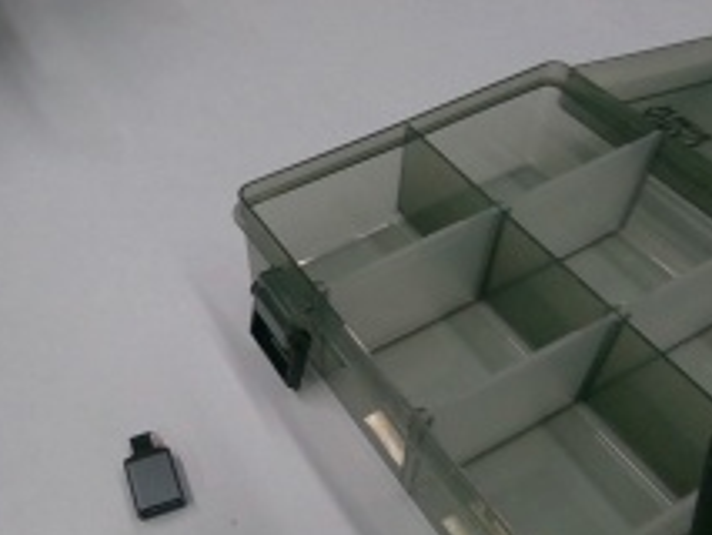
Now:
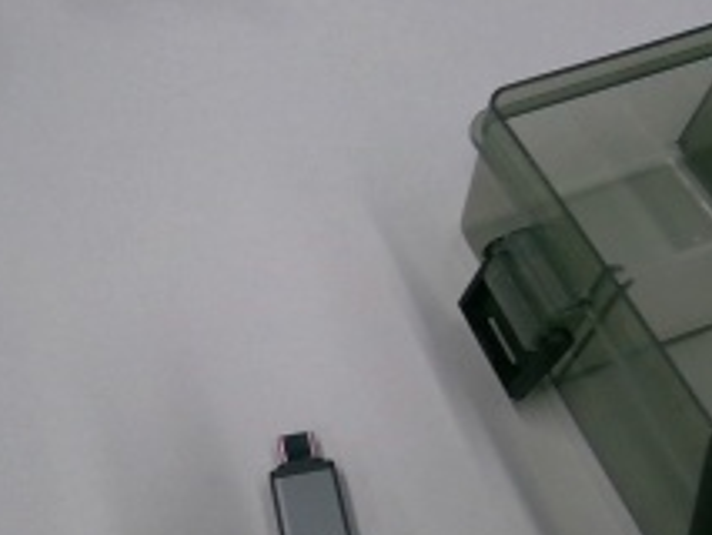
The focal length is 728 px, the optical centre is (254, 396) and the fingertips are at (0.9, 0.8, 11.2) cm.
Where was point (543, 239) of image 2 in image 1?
[279, 275]
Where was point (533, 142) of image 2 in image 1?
[271, 219]
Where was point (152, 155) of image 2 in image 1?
[27, 259]
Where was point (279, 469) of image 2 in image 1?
[131, 457]
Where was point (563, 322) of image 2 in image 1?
[299, 325]
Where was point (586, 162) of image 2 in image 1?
[332, 229]
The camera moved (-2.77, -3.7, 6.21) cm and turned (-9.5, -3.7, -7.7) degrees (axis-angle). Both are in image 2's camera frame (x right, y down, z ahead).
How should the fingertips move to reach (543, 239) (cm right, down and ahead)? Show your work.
Match in image 1: (279, 275)
Lens distortion: small
Corrected for the turn = (279, 275) rotated by (9.5, 3.7, 7.7) degrees = (353, 154)
Disparity in x = 353 - 543 = -190 px
Pixels from centre = 353 - 254 = 99 px
Depth = (focal length * move right - pixels from centre * move ahead) / disparity = (728 * (-2.77) - 99 * 6.21) / (-190) = (-2016.56 - 614.79) / (-190) = -2631.35 / (-190) = 13.8 cm
Right of the camera = (x - centre x) * depth / focal length = (543 - 254) * 13.8 / 728 = 5.5 cm
Down from the camera = (y - centre y) * depth / focal length = (239 - 396) * 13.8 / 728 = -3.0 cm
From the fingertips = (right, down, depth) - fingertips = (5.5, -3.0, 13.8) - (0.9, 0.8, 11.2) = (4.6, -3.8, 2.6) cm
Between the fingers? no
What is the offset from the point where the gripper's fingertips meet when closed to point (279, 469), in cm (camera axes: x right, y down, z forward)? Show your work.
Match in image 1: (131, 457)
Lens distortion: small
Corrected for the turn = (131, 457) rotated by (9.5, 3.7, 7.7) degrees = (180, 323)
Disparity in y = 323 - 469 = -146 px
Pixels from centre = 323 - 396 = -73 px
Depth = (focal length * move down - pixels from centre * move ahead) / disparity = (728 * (-3.7) - (-73) * 6.21) / (-146) = (-2693.6 - (-453.33)) / (-146) = -2240.27 / (-146) = 15.3 cm
Right of the camera = (x - centre x) * depth / focal length = (279 - 254) * 15.3 / 728 = 0.5 cm
Down from the camera = (y - centre y) * depth / focal length = (469 - 396) * 15.3 / 728 = 1.5 cm
From the fingertips = (right, down, depth) - fingertips = (0.5, 1.5, 15.3) - (0.9, 0.8, 11.2) = (-0.4, 0.7, 4.1) cm
Between the fingers? no
